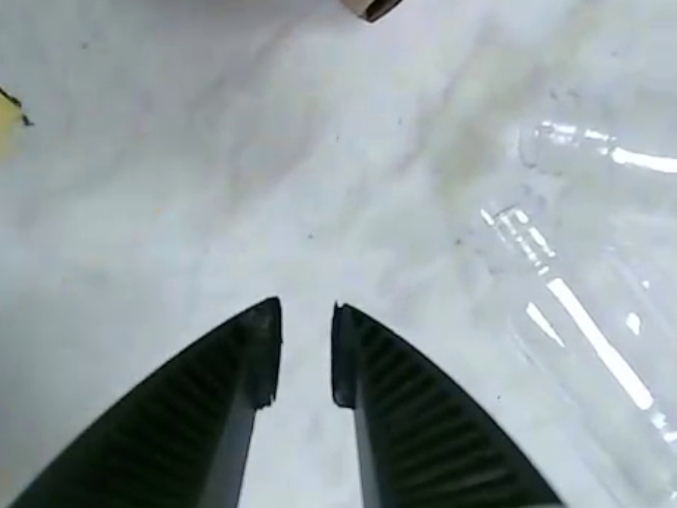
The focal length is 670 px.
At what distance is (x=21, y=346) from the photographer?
0.165 metres

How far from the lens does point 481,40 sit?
176mm

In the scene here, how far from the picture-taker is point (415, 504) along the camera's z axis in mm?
86

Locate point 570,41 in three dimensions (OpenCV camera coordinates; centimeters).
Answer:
(6.2, -5.6, 18.1)

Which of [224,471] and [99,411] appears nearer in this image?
[224,471]

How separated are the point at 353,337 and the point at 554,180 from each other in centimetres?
8.7

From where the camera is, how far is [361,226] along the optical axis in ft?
0.579

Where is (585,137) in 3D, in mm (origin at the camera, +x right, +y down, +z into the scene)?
(67, -32, 184)

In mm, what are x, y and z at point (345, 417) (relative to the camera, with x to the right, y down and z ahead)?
(2, 45, 183)

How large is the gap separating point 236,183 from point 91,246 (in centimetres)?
3.9

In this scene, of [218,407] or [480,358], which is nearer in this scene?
[218,407]

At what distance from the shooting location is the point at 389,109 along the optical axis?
0.174m

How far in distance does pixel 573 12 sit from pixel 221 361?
13.3 cm

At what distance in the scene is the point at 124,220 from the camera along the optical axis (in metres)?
0.165

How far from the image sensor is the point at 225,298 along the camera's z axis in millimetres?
173

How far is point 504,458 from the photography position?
3.71 inches

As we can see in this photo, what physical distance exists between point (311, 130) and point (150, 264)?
53 mm

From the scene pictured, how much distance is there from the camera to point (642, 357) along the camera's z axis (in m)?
0.195

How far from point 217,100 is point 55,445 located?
0.097 metres
